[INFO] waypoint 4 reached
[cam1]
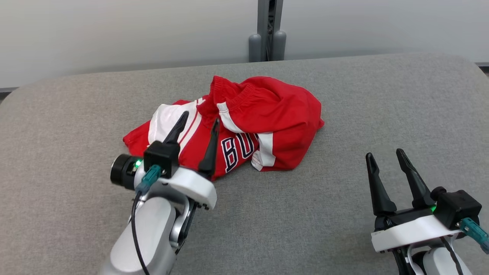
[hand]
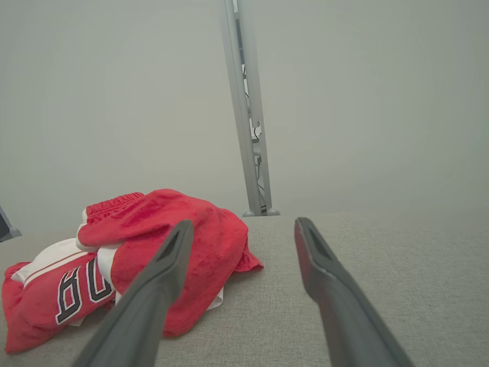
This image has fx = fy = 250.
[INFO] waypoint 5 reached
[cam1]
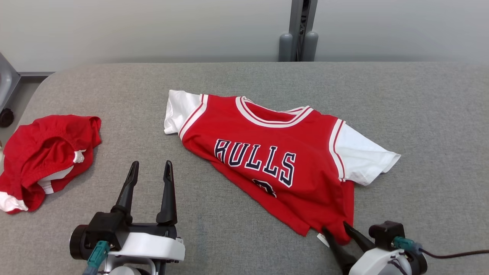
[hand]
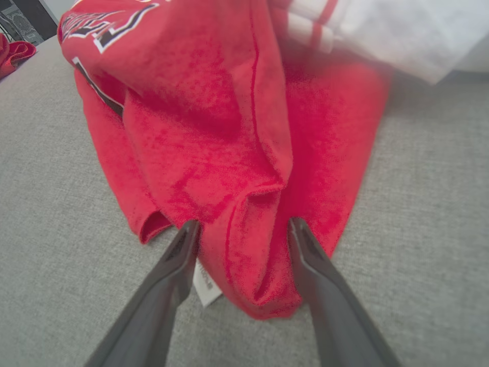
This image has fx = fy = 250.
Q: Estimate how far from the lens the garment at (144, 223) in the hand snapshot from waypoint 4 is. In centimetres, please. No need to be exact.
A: Approximately 22 centimeters
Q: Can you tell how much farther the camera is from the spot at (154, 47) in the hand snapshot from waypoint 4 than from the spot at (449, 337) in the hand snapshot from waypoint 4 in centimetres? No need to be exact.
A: Approximately 45 centimeters
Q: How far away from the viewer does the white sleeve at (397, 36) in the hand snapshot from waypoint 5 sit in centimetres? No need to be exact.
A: Approximately 10 centimeters
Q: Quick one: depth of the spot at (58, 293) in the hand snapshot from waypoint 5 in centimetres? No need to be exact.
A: Approximately 11 centimeters
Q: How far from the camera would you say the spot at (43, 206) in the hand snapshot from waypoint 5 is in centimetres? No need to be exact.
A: Approximately 15 centimeters
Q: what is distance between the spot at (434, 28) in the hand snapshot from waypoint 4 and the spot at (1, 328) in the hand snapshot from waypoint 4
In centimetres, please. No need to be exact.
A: Approximately 88 centimeters
